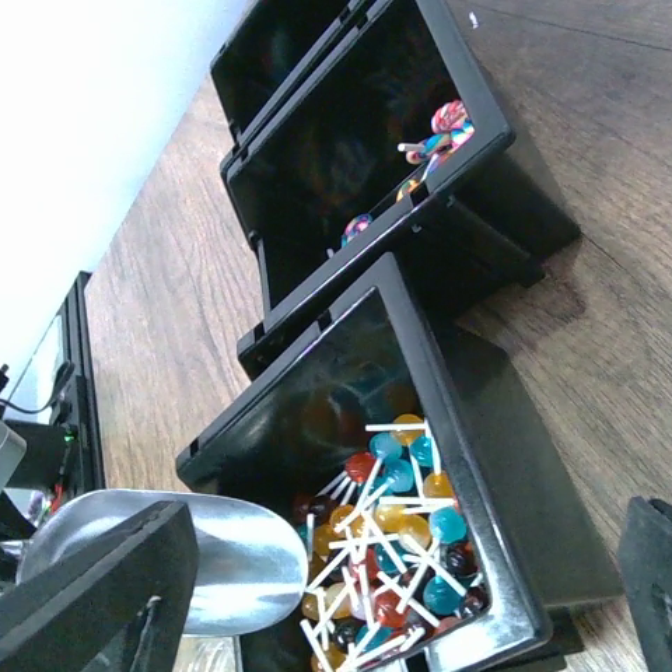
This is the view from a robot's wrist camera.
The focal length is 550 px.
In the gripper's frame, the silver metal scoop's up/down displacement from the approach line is 11.9 cm down.
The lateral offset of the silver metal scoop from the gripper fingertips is 6.6 cm to the left.
